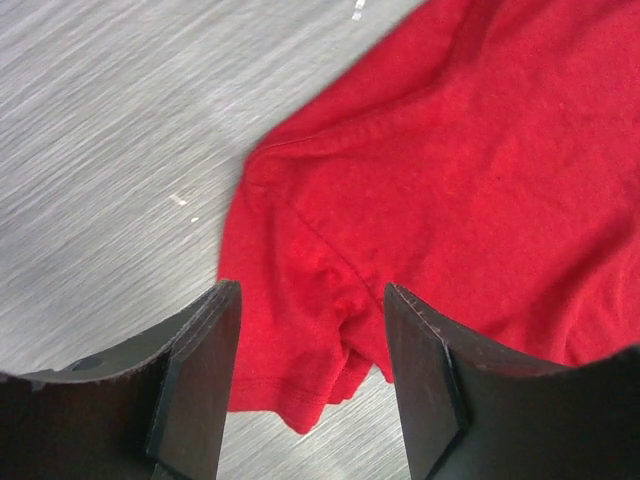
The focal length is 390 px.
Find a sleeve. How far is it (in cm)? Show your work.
Pixel: (296, 367)
Edges: (286, 204), (305, 432)
Apparent size = sqrt((305 - 286)^2 + (432 - 204)^2) = 229 px
Real size ≈ 16.8 cm
Depth = focal length * real size / apparent size = 390 * 16.8 / 229 = 28.6 cm
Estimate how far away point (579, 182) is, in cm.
32.0
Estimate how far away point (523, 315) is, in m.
0.335
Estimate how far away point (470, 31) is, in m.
0.284
